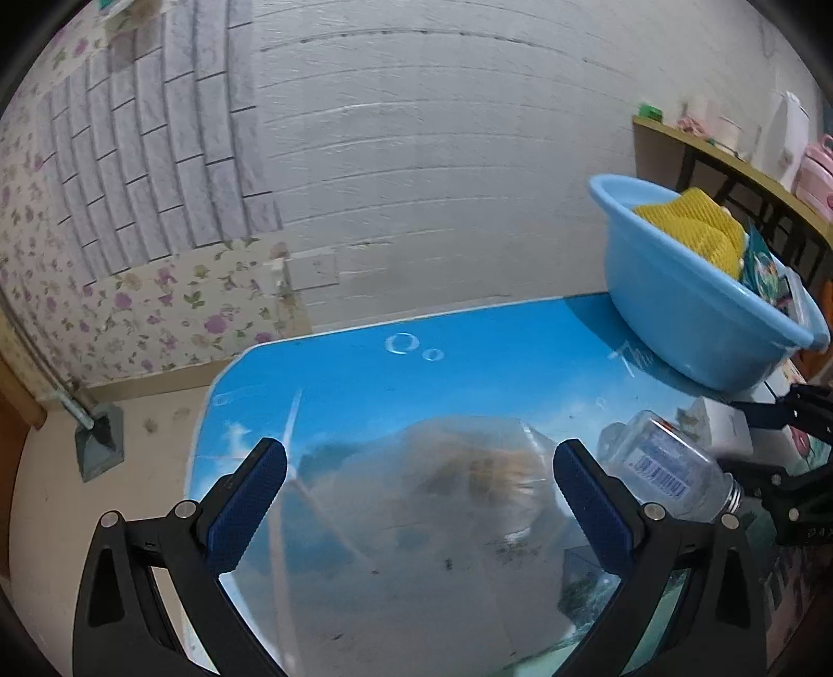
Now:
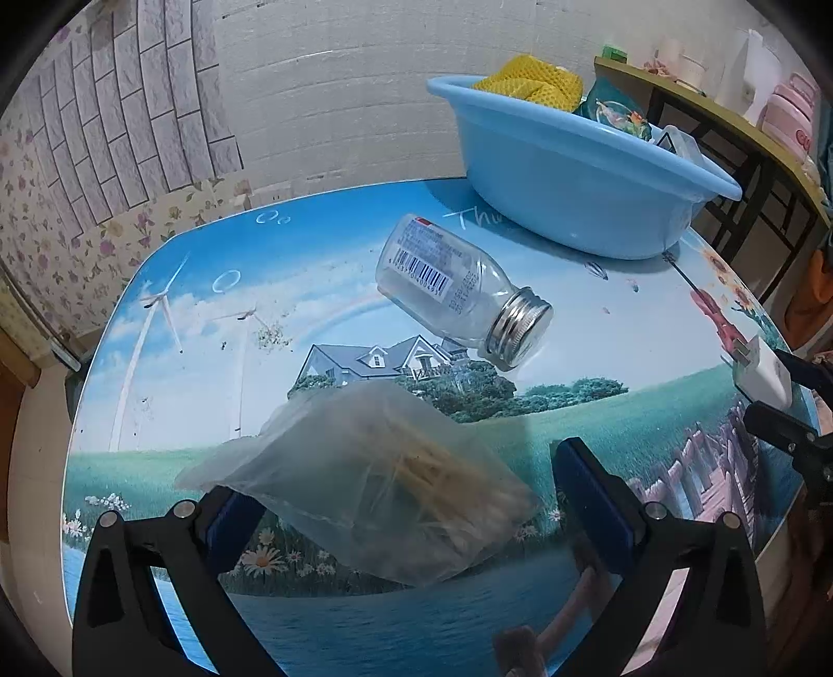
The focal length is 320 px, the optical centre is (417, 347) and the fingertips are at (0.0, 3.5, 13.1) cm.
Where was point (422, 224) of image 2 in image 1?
[666, 430]
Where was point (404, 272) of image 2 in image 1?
[645, 477]
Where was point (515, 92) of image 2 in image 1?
[702, 244]
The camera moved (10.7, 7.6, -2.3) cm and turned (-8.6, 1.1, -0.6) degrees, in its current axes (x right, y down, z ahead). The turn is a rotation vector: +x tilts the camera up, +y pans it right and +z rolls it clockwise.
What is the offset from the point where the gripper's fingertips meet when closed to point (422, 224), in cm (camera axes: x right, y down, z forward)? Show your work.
In image 1: (666, 430)
Lens distortion: too large to triangulate
Depth by eye ≈ 13.9 cm
Right of the camera ≈ 0.2 cm
Down from the camera ≈ -5.6 cm
From the fingertips = (right, down, depth) − fingertips = (0.2, -5.6, 13.9) − (0.0, 3.5, 13.1) = (0.2, -9.1, 0.8) cm
Would the fingertips close on that exact spot? no
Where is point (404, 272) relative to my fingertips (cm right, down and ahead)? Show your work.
In image 1: (645, 477)
Lens distortion: too large to triangulate
Depth by eye ≈ 14.3 cm
Right of the camera = (x − centre x) × depth / focal length = (404 − 417) × 14.3 / 320 = -0.6 cm
Down from the camera = (y − centre y) × depth / focal length = (272 − 347) × 14.3 / 320 = -3.4 cm
From the fingertips = (right, down, depth) − fingertips = (-0.6, -3.4, 14.3) − (0.0, 3.5, 13.1) = (-0.6, -6.9, 1.2) cm
Would the fingertips close on that exact spot? no
